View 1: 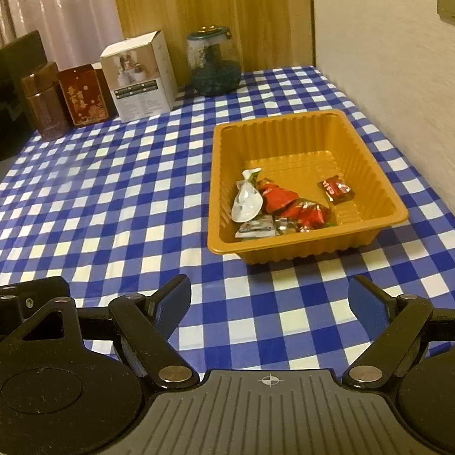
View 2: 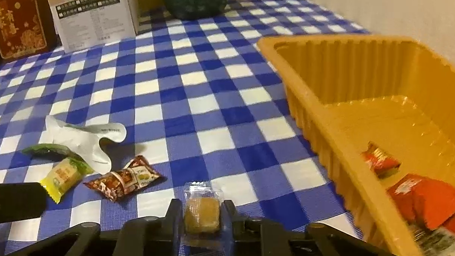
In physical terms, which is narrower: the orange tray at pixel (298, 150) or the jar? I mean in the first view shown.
jar

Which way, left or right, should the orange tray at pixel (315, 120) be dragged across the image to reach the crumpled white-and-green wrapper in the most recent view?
left

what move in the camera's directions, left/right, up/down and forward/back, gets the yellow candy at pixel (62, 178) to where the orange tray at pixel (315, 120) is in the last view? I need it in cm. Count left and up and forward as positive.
(-17.6, +4.2, -5.8)

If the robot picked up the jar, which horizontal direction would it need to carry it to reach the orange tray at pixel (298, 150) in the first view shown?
right

